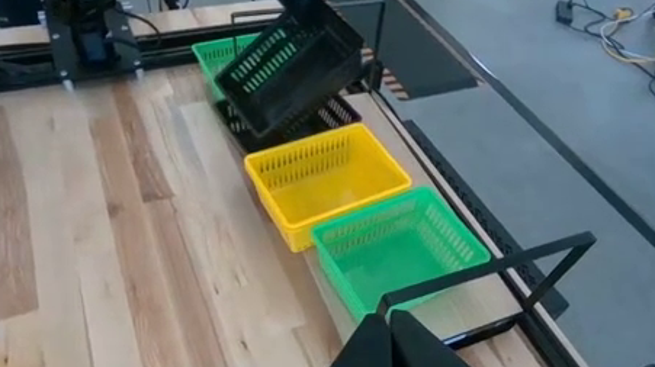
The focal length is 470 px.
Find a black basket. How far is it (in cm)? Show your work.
Location: (297, 64)
Edges: (243, 118), (342, 20)
Size in pixels = sqrt((342 - 243)^2 + (118 - 20)^2) = 139 px
Physical size: about 17.7 cm
Distance = focal length * physical size / size in pixels = 470 * 17.7 / 139 = 59.8 cm
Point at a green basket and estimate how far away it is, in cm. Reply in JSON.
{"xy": [401, 242], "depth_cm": 55.2}
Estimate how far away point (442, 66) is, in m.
2.464
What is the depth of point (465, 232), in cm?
49.6
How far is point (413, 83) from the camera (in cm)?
233.9
